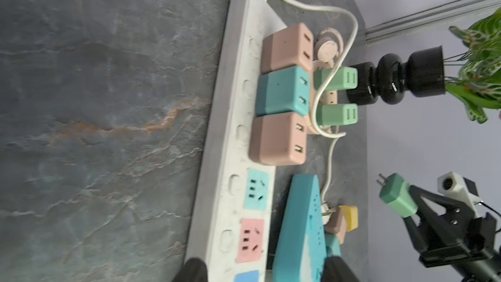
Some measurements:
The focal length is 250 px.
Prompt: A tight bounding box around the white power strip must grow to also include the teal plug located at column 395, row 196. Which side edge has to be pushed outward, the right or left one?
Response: right

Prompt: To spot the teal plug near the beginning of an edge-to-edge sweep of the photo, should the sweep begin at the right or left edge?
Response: right

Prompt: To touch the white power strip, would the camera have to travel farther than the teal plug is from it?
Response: no

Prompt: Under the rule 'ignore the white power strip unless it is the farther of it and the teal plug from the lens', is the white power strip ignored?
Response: yes

